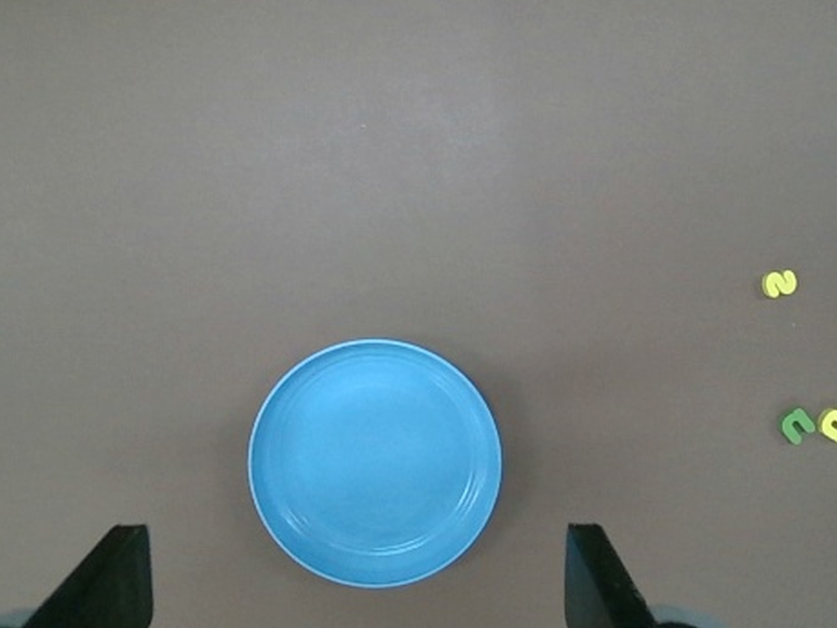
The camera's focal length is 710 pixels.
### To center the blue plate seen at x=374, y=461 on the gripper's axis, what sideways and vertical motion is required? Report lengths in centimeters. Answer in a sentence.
Go 1.5 centimetres to the left and 12.5 centimetres down.

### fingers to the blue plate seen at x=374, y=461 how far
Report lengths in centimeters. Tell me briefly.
41.2 centimetres away.

